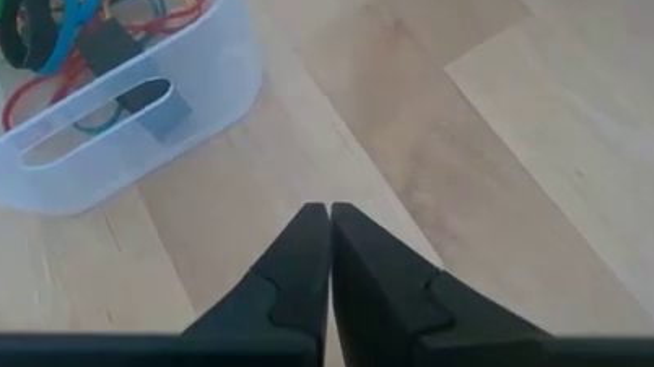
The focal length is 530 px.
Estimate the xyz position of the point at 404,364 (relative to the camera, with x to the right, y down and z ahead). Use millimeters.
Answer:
(9, 23, 69)

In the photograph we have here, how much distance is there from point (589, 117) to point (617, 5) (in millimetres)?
54

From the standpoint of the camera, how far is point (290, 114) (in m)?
0.232

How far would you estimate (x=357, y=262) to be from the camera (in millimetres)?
86

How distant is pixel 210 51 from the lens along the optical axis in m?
0.181

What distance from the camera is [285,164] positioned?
0.225 m

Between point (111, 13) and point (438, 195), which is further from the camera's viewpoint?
point (111, 13)

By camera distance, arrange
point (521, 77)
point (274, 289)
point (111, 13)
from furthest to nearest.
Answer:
point (111, 13) > point (521, 77) > point (274, 289)

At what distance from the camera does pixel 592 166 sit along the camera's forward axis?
21.3cm

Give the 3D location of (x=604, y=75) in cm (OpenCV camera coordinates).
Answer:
(11.1, -4.4, 22.3)

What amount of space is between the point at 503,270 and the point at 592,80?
0.087 meters

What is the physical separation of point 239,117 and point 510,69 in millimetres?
117

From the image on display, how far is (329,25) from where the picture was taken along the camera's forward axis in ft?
0.801

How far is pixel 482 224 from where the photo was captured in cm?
21.0

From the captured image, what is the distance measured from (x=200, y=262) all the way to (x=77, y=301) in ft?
0.184

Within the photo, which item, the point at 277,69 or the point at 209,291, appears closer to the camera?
the point at 209,291

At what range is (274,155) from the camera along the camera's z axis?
0.747 feet

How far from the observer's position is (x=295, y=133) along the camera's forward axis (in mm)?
229

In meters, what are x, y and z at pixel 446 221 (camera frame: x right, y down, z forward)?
(0.046, 0.014, 0.212)

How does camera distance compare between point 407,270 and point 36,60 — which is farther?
point 36,60

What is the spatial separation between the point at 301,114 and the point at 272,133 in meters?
0.015

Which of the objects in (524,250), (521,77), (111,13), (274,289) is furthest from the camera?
(111,13)

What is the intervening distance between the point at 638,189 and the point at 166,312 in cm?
18.7
